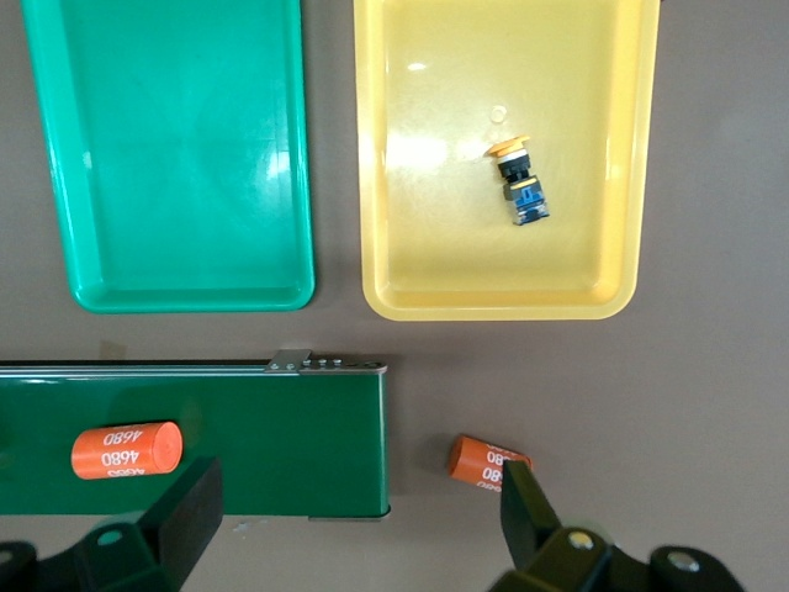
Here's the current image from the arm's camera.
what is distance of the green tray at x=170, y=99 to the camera 46.3 centimetres
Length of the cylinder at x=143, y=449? 9.7 centimetres
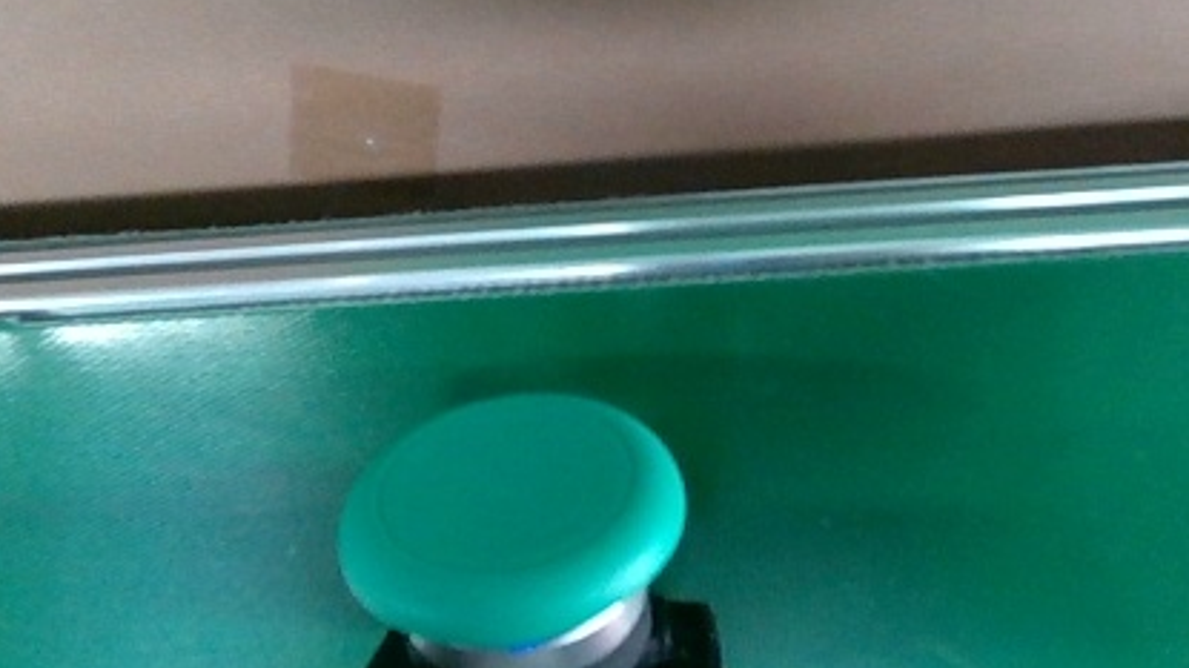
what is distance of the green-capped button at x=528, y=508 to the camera 13.1 centimetres
